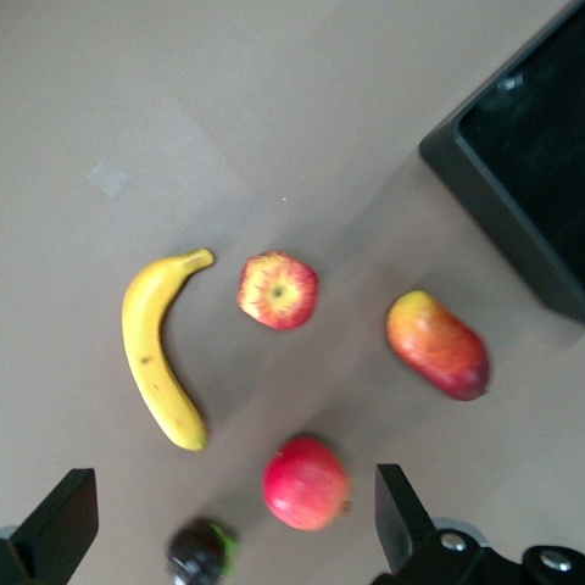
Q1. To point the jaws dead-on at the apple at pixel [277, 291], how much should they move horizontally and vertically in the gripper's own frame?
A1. 1.6 cm right, 4.7 cm up

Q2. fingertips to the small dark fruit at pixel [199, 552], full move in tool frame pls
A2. 5.6 cm left, 19.9 cm down, 25.8 cm forward

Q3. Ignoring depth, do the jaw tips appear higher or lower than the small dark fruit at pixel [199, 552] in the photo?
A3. higher

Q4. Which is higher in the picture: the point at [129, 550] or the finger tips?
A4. the finger tips

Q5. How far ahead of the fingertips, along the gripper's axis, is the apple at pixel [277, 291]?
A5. 23.2 cm

